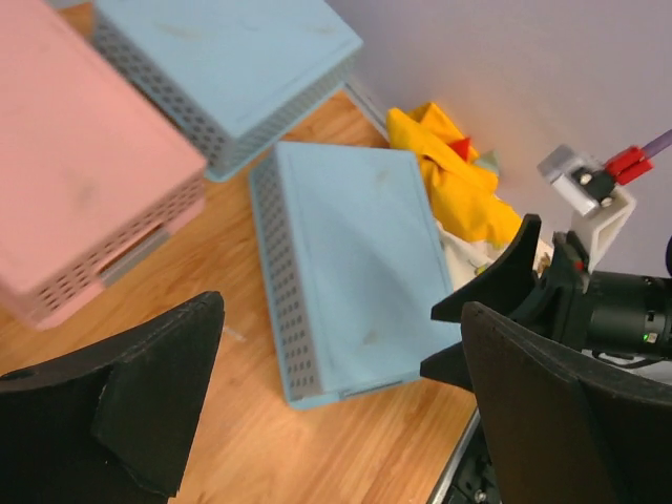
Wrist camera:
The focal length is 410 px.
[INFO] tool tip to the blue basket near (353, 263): 28.4 cm
